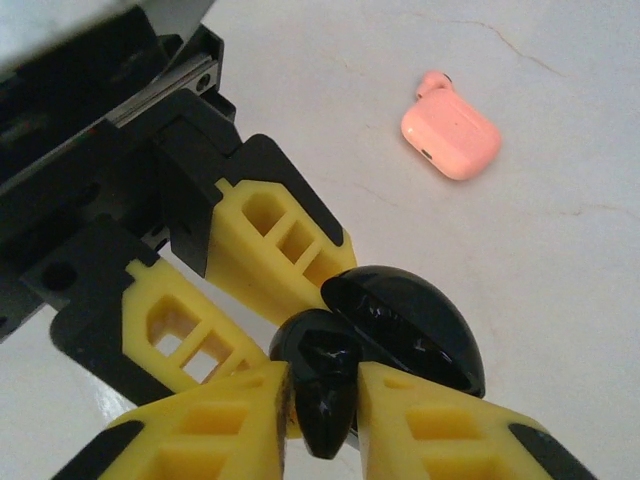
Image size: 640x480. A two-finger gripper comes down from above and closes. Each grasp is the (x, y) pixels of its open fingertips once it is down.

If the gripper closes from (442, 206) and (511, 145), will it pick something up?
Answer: No

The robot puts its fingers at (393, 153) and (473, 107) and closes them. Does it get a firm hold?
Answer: Yes

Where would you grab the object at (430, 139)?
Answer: [[431, 183], [462, 84]]

